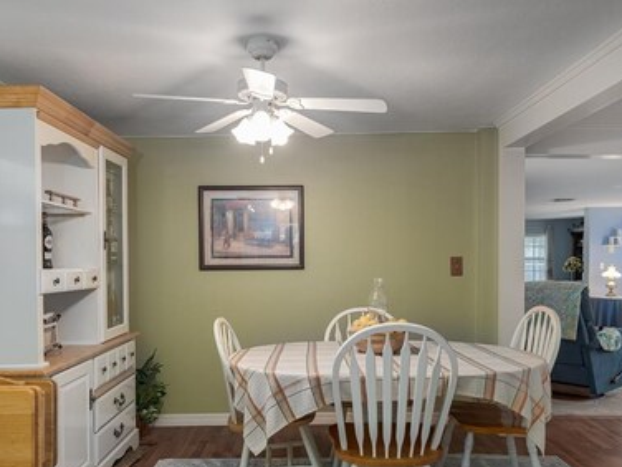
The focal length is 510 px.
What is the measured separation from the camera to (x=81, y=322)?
2898 millimetres

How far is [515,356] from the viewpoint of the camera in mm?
2422

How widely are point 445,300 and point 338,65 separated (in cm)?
198

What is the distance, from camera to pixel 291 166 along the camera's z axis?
150 inches

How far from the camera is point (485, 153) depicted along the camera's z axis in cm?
378

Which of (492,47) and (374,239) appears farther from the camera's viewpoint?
(374,239)

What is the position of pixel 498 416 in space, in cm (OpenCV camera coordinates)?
(91, 89, 239)

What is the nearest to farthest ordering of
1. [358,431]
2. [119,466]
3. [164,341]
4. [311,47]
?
[358,431], [311,47], [119,466], [164,341]

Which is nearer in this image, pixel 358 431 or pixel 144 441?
pixel 358 431

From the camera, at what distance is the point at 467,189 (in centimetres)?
382

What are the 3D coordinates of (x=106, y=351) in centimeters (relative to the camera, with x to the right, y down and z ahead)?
(-113, 66, 278)

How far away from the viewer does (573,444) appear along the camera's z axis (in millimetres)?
3224

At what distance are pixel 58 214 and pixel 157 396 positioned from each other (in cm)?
145

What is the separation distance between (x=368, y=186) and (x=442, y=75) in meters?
1.21

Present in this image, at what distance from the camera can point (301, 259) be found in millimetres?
3759

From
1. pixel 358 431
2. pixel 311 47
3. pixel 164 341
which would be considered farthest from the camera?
pixel 164 341

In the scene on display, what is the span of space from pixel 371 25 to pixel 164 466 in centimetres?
258

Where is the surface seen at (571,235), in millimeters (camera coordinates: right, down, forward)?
(5794, 80, 11300)

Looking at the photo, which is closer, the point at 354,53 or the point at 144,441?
the point at 354,53

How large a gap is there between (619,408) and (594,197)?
4.85 m

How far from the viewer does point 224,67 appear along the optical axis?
2.58 meters

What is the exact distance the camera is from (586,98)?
255 centimetres

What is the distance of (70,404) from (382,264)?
2260 millimetres
